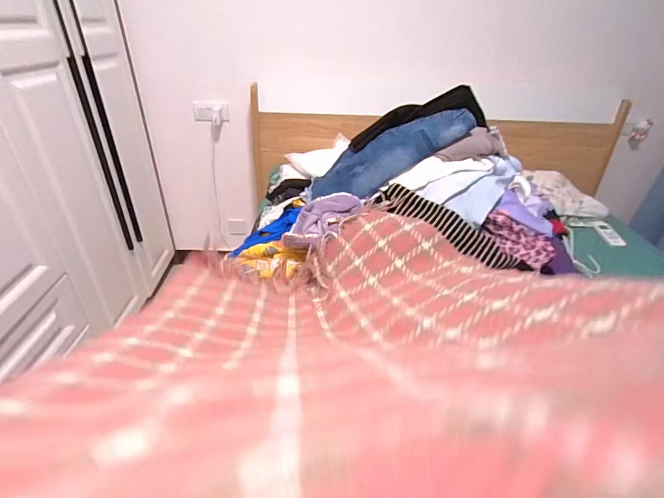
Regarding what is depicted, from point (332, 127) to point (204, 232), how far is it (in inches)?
32.08

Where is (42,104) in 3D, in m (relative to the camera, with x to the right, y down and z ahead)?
(-0.820, -0.409, 1.003)

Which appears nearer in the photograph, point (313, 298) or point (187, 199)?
point (313, 298)

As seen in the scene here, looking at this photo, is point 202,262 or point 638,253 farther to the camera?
point 638,253

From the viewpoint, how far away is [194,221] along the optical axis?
178.1 cm

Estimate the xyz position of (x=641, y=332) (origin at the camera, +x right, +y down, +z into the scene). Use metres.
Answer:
(0.241, 0.065, 0.275)

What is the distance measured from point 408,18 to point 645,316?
1975mm

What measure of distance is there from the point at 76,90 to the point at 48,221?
445mm

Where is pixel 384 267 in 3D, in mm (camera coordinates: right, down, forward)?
(112, 40, 762)

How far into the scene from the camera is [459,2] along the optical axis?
1.806 meters

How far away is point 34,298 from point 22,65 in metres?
0.620

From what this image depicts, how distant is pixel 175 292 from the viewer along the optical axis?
69.5 cm

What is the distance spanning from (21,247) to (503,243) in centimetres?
125.9

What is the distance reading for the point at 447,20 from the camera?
184.4 cm

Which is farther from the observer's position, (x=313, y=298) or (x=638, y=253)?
(x=638, y=253)

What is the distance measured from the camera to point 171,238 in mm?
1812

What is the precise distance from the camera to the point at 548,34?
5.609 ft

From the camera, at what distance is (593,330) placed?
0.305 m

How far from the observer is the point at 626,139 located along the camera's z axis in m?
1.779

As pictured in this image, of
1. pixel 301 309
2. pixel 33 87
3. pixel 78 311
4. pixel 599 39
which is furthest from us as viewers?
pixel 599 39

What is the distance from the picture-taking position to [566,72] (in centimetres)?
169.5

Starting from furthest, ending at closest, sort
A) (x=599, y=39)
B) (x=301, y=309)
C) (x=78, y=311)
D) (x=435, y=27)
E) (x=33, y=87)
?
(x=435, y=27) → (x=599, y=39) → (x=78, y=311) → (x=33, y=87) → (x=301, y=309)

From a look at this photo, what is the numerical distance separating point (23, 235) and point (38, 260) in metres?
0.087
